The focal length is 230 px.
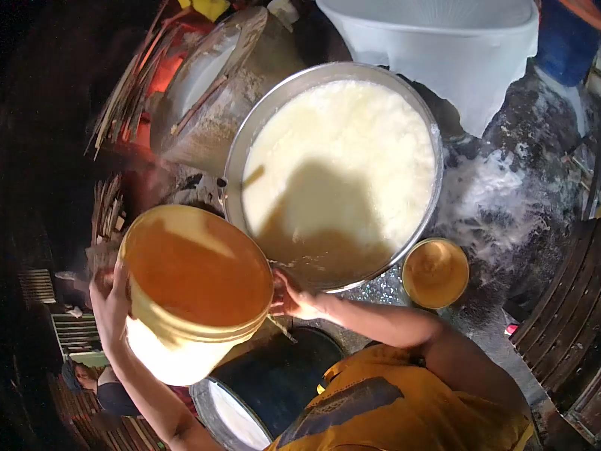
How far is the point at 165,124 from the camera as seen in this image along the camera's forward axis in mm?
1536

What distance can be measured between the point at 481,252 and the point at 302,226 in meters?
1.09

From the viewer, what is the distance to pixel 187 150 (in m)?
1.20

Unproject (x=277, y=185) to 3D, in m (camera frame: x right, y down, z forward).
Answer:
(-0.087, -0.149, 0.857)

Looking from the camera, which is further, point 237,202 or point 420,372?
point 237,202

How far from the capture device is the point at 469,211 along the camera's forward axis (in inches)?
43.14

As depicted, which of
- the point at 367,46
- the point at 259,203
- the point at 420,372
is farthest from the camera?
the point at 259,203

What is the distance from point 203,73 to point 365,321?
83.13 inches

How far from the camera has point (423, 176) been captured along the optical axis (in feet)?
1.96

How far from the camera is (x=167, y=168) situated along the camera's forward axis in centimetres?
244.9

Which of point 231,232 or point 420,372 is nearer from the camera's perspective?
point 420,372

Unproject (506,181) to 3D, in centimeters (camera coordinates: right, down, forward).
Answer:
(124.8, -28.1, 97.4)

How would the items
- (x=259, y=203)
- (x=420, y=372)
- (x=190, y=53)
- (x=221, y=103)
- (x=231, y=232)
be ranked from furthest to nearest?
1. (x=190, y=53)
2. (x=221, y=103)
3. (x=259, y=203)
4. (x=231, y=232)
5. (x=420, y=372)

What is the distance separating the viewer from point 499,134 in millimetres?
1018

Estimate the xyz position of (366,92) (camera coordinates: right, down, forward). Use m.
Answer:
(0.226, -0.475, 0.701)

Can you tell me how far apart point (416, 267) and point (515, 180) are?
0.87 metres

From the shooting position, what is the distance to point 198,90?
1.60 meters

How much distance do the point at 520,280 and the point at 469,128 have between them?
1012 millimetres

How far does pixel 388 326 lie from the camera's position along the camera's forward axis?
0.36m

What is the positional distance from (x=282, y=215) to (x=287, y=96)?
0.51 m

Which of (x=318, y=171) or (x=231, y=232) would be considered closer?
(x=231, y=232)

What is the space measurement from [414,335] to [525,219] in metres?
1.33

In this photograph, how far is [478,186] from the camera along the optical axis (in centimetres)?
107.4
